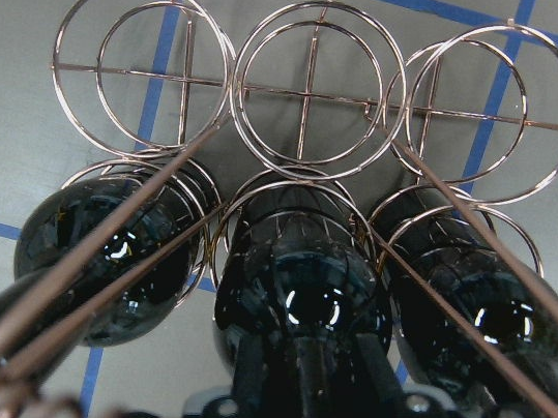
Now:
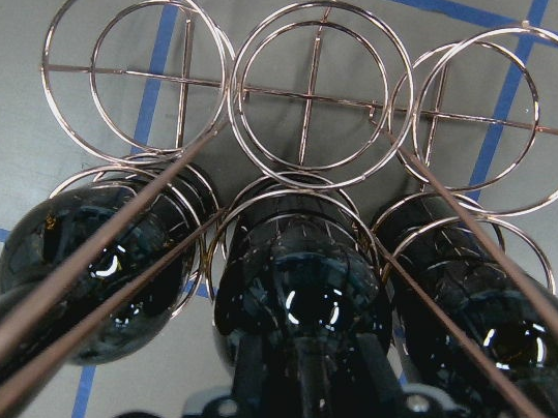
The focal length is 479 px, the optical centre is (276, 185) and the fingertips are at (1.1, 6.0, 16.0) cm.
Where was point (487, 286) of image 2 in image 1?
[478, 268]
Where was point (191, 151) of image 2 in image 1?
[194, 145]
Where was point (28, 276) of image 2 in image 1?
[44, 260]
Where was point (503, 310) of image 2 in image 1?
[493, 291]
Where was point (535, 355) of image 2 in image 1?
[523, 330]
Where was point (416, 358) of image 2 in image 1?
[412, 341]
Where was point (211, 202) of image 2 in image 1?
[213, 195]
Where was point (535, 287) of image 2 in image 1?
[524, 269]
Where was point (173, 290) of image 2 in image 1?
[180, 277]
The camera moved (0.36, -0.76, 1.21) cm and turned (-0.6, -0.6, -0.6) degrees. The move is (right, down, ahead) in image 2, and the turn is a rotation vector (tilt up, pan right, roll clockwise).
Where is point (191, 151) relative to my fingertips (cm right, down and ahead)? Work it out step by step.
In image 1: (194, 145)
Lens distortion: small
Without the rotation = (194, 145) rotated by (0.6, 0.6, 0.6) degrees = (200, 139)
Shift in y = 139 - 151 = -12 px
Pixels from centre = 139 - 185 = -46 px
Depth = (focal length * move down - pixels from centre * move ahead) / shift = (479 * (-0.76) - (-46) * 1.21) / (-12) = (-364.04 - (-55.66)) / (-12) = -308.38 / (-12) = 25.7 cm
Right of the camera = (x - centre x) * depth / focal length = (191 - 276) * 25.7 / 479 = -4.6 cm
Down from the camera = (y - centre y) * depth / focal length = (151 - 185) * 25.7 / 479 = -1.8 cm
Offset = (right, down, depth) - fingertips = (-4.6, -1.8, 25.7) - (1.1, 6.0, 16.0) = (-5.7, -7.8, 9.7) cm
Between the fingers? no
